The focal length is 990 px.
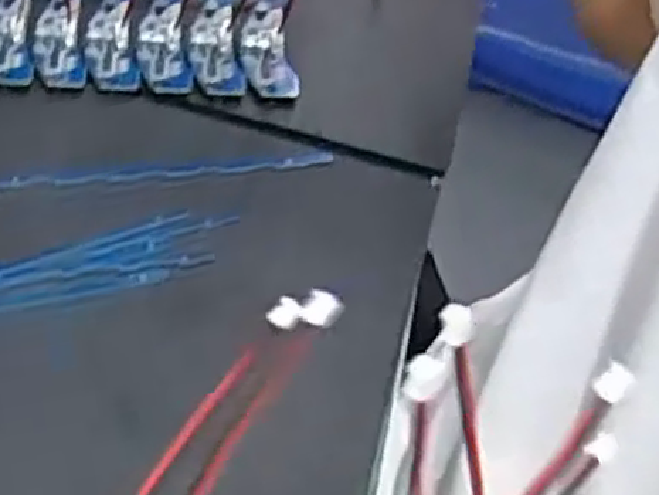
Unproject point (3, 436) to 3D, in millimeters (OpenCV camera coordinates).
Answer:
(-131, 76, 391)

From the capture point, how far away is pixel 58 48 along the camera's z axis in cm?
47.9

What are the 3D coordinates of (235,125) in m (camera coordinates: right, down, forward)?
(-0.046, -0.059, 0.478)

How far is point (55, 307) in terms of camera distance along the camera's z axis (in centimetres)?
41.5

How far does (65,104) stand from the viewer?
1.538 ft

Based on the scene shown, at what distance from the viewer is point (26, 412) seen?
0.40 meters

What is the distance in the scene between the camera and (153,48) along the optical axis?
0.49 m

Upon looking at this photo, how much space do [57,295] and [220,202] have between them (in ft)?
0.29

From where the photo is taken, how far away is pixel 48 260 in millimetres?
425

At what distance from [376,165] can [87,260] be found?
0.14 meters

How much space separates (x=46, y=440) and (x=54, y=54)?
0.640ft

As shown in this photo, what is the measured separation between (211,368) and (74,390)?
5.7cm

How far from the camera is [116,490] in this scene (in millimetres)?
380

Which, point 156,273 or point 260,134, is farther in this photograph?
point 260,134

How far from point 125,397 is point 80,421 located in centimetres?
2.0

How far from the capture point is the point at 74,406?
1.302 ft

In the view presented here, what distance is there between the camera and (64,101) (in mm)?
469

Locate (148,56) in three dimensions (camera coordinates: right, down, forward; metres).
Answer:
(-0.091, -0.096, 0.487)

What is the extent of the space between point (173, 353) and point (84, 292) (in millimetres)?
50
